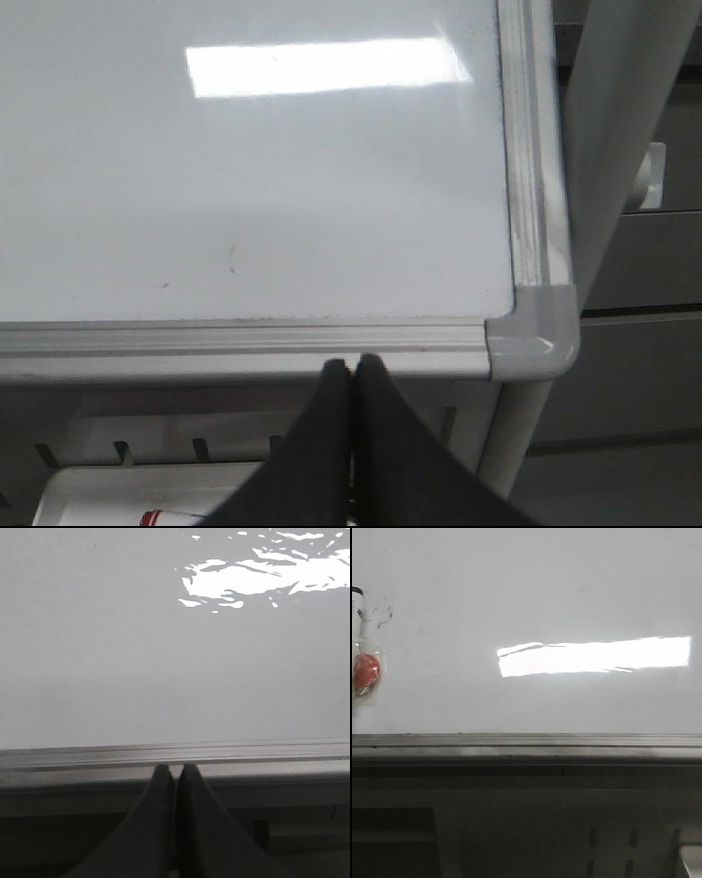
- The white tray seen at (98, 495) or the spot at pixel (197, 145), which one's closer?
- the spot at pixel (197, 145)
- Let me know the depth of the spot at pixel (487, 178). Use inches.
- 7.8 inches
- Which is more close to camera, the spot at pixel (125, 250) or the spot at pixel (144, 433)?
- the spot at pixel (125, 250)
